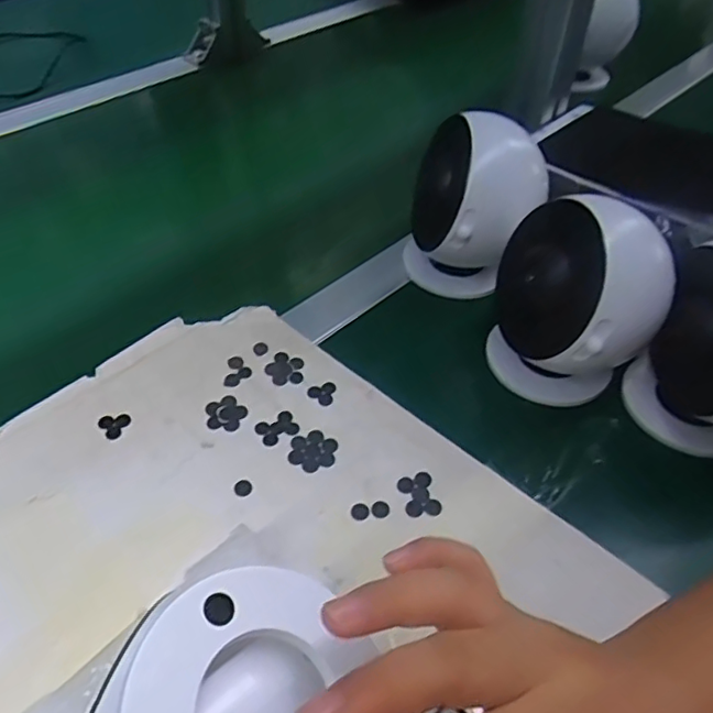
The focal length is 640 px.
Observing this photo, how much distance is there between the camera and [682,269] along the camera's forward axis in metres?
0.378

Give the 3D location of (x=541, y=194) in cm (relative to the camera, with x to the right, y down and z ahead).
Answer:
(12.9, -11.3, 44.2)

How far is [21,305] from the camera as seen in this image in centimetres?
118.5

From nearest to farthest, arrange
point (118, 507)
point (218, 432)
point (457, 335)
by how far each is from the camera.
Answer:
1. point (118, 507)
2. point (218, 432)
3. point (457, 335)

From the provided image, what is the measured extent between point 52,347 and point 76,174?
0.327 metres

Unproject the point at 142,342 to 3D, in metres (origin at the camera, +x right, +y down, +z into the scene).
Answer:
(-0.147, -0.009, 0.437)

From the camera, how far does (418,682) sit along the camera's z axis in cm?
17.3

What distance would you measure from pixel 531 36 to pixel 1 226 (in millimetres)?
996

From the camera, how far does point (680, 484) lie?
1.407ft

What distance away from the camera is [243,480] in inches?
14.73

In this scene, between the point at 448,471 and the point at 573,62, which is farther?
the point at 573,62

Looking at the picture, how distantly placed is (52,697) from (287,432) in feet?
0.613

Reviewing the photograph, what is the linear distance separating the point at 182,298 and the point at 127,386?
0.766 m

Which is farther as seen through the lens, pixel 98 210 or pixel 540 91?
pixel 98 210

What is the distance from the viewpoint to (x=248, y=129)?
92.1 centimetres

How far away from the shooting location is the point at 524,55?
0.528 metres

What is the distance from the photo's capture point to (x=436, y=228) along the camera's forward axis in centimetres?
45.5

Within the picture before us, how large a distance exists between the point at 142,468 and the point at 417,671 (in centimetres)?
25.0

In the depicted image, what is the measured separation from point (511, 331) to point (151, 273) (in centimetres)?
88.7

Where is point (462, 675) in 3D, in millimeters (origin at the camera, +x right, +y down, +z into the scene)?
(30, 89, 177)

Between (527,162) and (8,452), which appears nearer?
(8,452)

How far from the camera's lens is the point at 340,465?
384 mm

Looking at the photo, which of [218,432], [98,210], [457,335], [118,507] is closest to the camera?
[118,507]
